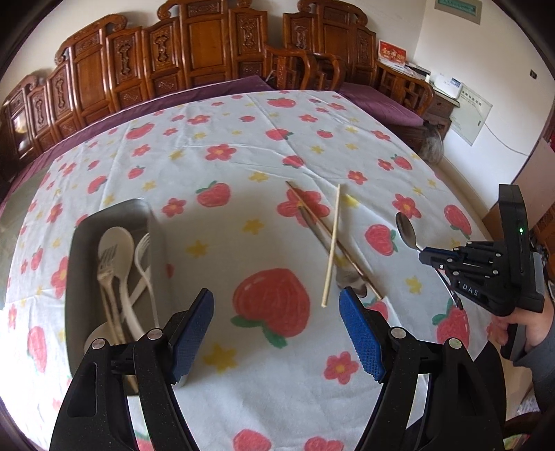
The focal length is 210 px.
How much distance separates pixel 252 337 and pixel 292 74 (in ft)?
3.09

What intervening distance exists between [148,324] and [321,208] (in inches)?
10.20

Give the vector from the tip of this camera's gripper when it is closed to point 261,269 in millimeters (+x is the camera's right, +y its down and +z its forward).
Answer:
(-17, 1, 102)

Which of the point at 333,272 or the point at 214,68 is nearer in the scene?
the point at 333,272

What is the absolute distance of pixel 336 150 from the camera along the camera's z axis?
0.38m

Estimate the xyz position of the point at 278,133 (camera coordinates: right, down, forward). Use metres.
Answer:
(0.003, -0.206, 0.396)

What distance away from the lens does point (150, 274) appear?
16.0 centimetres

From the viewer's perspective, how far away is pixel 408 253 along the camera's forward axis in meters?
0.26

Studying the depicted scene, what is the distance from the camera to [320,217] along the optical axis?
0.914 ft

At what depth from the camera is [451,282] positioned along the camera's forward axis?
0.17 meters

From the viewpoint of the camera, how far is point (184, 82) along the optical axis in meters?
0.87

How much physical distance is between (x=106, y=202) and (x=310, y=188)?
0.34 metres

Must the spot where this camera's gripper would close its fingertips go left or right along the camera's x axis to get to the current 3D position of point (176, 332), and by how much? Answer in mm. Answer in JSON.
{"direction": "left", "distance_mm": 44}

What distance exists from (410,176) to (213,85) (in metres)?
1.05

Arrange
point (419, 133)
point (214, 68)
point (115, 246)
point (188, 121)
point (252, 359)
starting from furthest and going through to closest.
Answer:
1. point (419, 133)
2. point (214, 68)
3. point (188, 121)
4. point (115, 246)
5. point (252, 359)

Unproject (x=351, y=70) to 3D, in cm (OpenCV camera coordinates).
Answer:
(50.4, -112.5, 106.3)

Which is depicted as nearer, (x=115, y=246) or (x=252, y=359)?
(x=252, y=359)

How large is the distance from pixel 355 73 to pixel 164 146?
1.41 metres

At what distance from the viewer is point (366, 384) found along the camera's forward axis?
0.538 feet

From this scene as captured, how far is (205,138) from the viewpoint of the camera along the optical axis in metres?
0.38

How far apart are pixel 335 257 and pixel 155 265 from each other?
0.20m

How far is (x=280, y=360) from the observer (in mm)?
179

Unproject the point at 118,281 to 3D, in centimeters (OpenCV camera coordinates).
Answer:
(-18.6, 5.3, 19.5)

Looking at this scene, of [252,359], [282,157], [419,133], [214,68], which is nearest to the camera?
[252,359]

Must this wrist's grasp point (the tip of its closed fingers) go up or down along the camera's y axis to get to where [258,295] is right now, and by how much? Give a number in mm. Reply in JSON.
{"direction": "down", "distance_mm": 27}

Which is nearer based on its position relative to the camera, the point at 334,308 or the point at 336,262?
the point at 334,308

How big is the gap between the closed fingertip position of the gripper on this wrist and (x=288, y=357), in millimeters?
97
